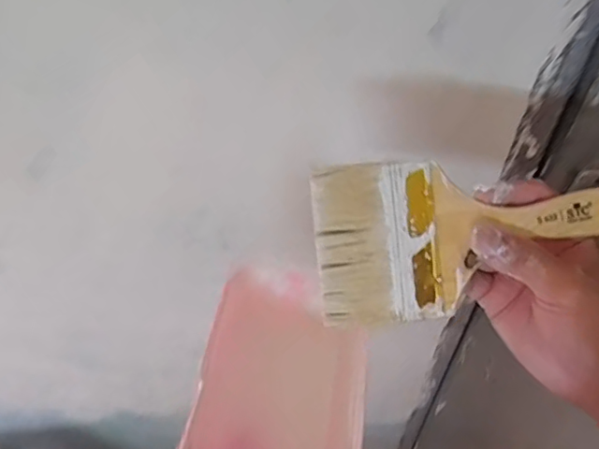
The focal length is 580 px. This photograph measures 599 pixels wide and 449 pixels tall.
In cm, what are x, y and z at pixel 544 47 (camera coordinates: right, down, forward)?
(19.2, -13.9, 44.3)

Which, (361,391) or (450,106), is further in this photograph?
(450,106)

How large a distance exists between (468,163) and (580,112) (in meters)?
0.108

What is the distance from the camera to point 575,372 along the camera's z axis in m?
0.328

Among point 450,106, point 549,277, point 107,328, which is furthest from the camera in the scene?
point 107,328

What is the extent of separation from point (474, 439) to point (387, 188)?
4.164 ft

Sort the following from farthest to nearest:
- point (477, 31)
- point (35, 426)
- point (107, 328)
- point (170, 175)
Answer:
point (35, 426)
point (107, 328)
point (170, 175)
point (477, 31)

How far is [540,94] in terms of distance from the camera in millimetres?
484

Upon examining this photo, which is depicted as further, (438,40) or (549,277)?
(438,40)

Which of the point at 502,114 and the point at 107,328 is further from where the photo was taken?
the point at 107,328

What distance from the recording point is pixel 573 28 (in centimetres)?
42.8

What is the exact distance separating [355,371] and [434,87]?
0.805 ft

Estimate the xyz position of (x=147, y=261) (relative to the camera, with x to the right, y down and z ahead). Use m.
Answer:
(-0.176, 0.043, 0.681)

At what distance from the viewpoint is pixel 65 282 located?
2.358 ft

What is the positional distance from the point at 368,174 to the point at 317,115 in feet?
0.663

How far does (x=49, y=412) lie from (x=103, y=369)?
244 mm

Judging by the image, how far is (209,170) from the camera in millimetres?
573

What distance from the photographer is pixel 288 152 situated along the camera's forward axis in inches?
21.85

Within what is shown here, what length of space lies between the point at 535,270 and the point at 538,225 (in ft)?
0.103

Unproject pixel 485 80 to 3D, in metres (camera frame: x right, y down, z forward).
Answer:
(0.153, -0.118, 0.467)

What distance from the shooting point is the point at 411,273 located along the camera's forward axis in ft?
1.069

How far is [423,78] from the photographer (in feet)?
1.555

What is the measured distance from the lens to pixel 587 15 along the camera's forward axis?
16.50 inches
